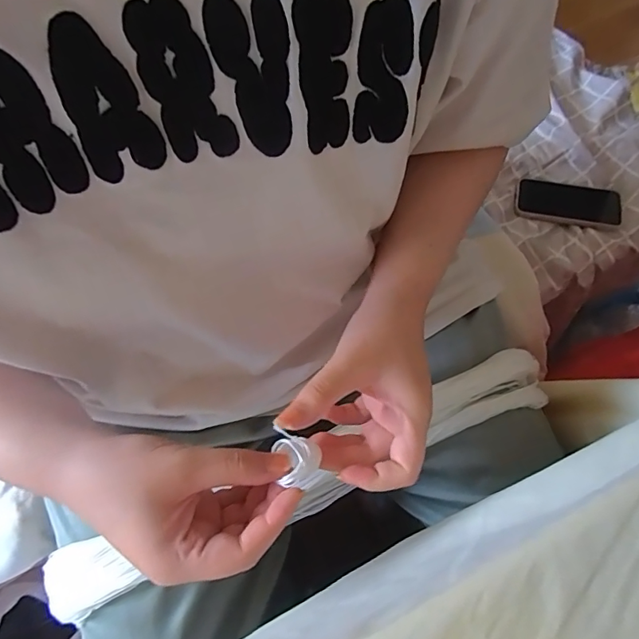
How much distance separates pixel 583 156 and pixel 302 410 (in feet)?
2.112

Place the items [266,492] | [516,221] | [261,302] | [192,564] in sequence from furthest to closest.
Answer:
1. [516,221]
2. [261,302]
3. [266,492]
4. [192,564]

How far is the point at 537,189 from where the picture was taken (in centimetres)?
65.8

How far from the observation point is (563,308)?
2.050 ft

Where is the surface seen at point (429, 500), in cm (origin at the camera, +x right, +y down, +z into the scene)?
(10.6, 17.2, 41.6)

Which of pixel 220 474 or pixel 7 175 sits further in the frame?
pixel 220 474

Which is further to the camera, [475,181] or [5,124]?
[475,181]

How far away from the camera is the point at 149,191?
9.42 inches

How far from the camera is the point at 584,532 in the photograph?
6.80 inches

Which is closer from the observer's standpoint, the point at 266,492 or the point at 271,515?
the point at 271,515

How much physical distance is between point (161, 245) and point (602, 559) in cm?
25.6

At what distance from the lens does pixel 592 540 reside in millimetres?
172

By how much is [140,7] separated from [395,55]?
0.110 m

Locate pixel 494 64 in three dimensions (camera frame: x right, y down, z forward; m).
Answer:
(0.105, -0.150, 0.264)

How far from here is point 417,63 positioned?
21.6 centimetres

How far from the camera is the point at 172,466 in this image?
0.252 metres

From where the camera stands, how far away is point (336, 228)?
0.935ft

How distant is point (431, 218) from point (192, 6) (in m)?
0.191

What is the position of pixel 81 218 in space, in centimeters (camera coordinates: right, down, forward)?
(-11.6, -5.0, 23.5)

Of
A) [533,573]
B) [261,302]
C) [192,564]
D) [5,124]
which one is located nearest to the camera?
[533,573]

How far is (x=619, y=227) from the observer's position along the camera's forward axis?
0.615m

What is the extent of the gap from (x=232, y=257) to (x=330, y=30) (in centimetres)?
12.9

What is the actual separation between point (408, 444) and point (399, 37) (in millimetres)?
214
